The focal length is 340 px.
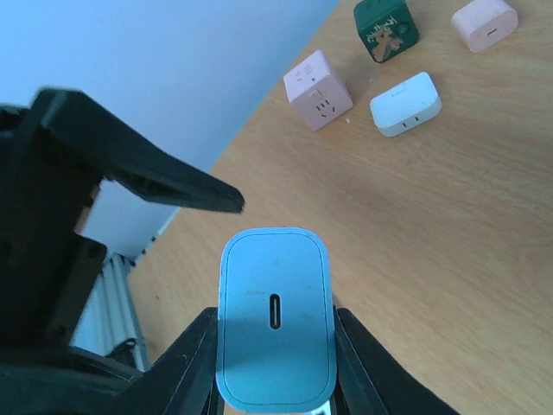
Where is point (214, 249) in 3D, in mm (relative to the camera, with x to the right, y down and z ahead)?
(-80, 60, 458)

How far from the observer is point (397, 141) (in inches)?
13.72

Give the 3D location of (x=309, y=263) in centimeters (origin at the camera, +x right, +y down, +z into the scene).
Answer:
(0.9, 1.4, 8.4)

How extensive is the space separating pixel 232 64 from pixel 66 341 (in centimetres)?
51.8

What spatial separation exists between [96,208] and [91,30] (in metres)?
0.282

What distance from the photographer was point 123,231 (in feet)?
2.064

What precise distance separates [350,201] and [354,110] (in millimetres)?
127

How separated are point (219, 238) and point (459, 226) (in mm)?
297

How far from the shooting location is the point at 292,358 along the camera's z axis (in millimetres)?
75

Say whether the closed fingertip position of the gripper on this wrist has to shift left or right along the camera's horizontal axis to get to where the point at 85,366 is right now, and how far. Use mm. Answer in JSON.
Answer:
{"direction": "left", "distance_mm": 77}

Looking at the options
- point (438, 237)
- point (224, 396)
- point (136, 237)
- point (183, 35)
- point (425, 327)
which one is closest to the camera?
point (224, 396)

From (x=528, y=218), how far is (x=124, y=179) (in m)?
0.267

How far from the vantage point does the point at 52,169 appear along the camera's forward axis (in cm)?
13.7

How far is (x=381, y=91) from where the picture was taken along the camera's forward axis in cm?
39.7

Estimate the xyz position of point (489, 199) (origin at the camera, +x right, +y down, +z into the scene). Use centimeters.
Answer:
(16.9, -0.4, 26.5)

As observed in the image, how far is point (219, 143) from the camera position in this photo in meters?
0.635

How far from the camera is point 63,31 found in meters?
0.453

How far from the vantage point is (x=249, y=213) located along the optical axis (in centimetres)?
44.7

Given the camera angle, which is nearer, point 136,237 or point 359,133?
point 359,133

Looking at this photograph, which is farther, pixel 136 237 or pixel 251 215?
pixel 136 237

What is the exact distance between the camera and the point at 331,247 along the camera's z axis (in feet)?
1.114

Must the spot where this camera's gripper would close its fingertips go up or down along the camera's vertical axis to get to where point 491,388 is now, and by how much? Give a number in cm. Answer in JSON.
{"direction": "down", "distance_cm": 8.2}

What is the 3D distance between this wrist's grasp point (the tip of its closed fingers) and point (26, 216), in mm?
106

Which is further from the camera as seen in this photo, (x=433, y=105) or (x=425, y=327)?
(x=433, y=105)

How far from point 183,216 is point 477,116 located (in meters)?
0.424

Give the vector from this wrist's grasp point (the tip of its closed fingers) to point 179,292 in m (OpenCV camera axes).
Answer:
(-0.130, 0.086, 0.369)

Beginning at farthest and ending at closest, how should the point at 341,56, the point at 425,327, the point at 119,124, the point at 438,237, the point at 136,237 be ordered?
the point at 136,237
the point at 341,56
the point at 438,237
the point at 425,327
the point at 119,124
